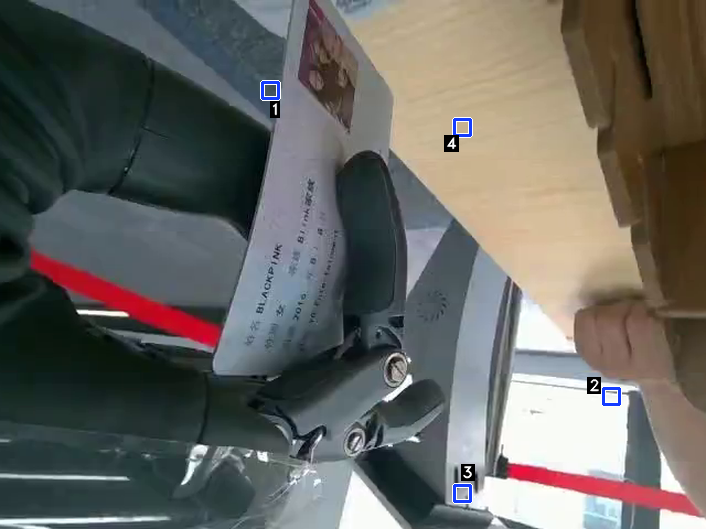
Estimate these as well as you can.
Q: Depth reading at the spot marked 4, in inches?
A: 10.0 inches
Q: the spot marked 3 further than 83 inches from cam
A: no
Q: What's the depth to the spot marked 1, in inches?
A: 59.2 inches
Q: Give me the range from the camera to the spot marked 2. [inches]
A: 123.1 inches
